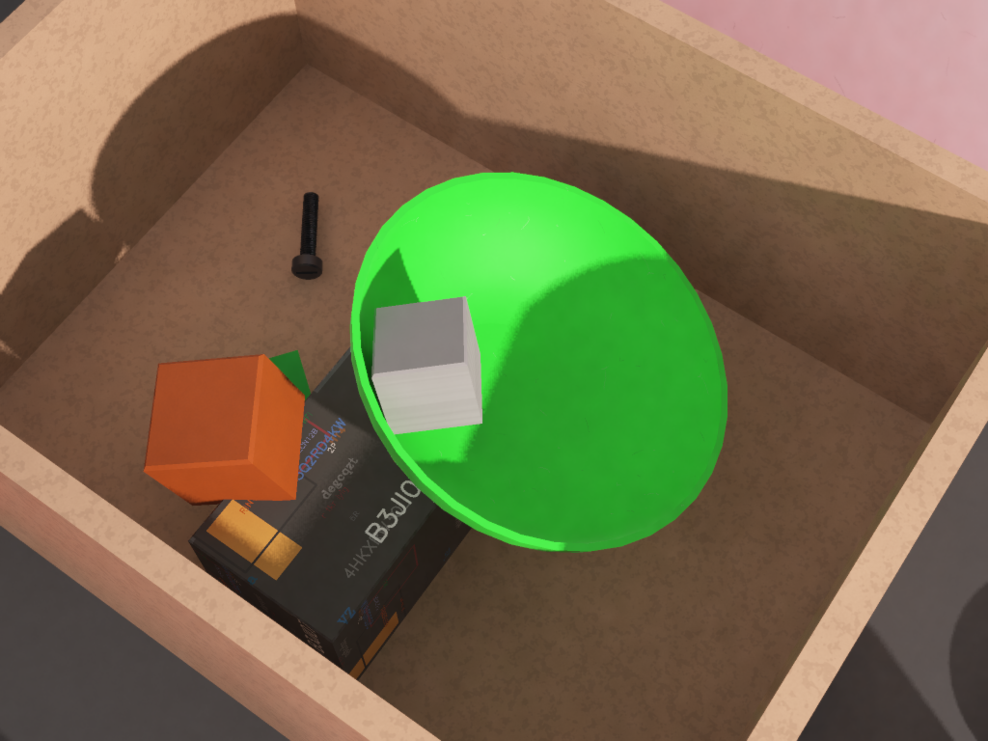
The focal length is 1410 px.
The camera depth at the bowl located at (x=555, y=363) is twenty-three inches.
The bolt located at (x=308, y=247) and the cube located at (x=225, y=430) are seven inches apart.
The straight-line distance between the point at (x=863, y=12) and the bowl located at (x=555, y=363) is twenty-seven inches.
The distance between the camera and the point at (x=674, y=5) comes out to fifty-five inches.
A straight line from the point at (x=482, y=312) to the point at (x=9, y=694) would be ten inches long.
